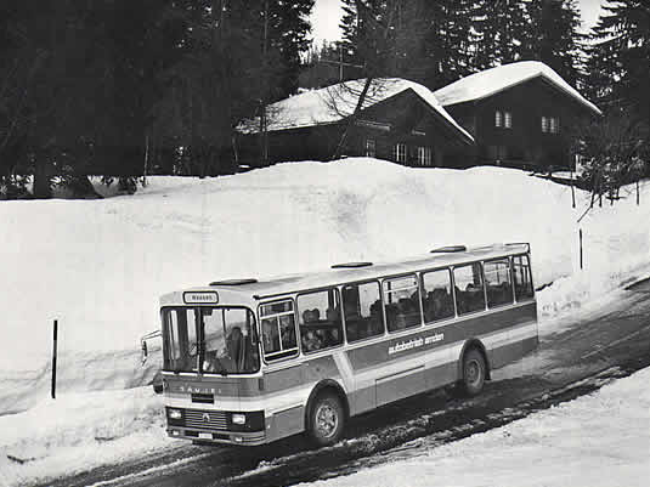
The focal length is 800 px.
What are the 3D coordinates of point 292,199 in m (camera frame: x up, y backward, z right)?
(1.69, -30.98, -1.27)

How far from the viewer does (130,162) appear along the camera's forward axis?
30.7 m

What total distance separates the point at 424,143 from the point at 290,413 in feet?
126

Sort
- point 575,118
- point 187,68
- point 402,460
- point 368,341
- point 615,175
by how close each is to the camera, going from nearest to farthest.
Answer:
1. point 402,460
2. point 368,341
3. point 187,68
4. point 615,175
5. point 575,118

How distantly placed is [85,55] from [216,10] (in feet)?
40.2

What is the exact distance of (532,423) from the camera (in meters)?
13.4

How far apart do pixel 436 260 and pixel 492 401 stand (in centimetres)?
295

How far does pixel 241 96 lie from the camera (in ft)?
114

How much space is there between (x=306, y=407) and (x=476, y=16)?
72.1 meters

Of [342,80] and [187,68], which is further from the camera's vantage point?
[342,80]

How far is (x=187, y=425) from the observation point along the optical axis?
41.2ft

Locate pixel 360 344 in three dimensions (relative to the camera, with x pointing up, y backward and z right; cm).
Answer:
(-175, -1392, 61)

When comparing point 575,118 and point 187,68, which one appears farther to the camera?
point 575,118

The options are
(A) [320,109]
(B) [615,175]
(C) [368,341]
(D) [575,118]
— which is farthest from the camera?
(D) [575,118]

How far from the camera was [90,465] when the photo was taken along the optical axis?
12.6m

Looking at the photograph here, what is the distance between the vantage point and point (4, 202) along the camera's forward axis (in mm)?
23955

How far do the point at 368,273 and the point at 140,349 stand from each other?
22.2ft

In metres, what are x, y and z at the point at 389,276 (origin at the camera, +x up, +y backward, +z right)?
(-0.60, -14.58, 1.17)

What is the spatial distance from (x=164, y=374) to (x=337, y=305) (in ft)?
10.1

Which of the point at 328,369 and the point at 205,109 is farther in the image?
the point at 205,109

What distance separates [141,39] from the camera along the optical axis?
96.9ft

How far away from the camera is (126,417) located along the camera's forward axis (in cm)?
1447

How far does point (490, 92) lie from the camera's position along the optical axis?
182ft
